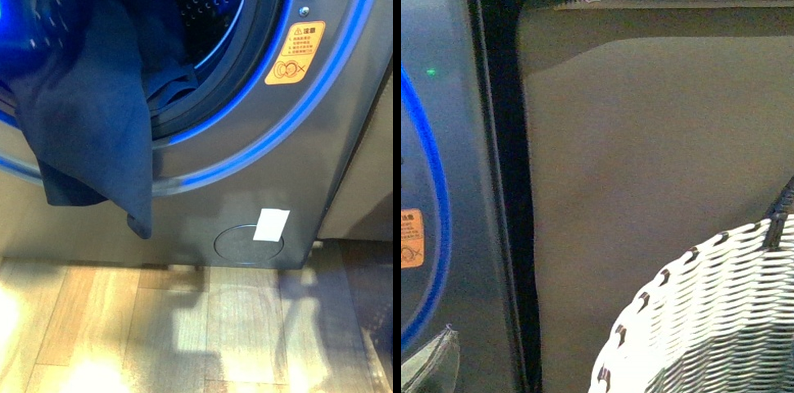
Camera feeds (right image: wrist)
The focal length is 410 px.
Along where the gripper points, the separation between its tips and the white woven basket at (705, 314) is 0.192 meters.
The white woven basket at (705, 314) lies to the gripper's right.
